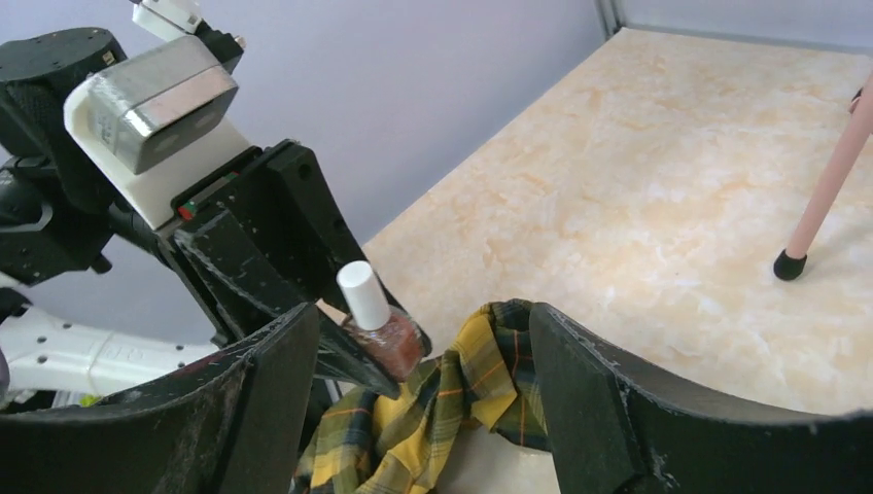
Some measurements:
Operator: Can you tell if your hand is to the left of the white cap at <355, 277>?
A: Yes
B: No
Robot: B
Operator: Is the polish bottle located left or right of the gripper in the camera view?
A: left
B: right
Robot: A
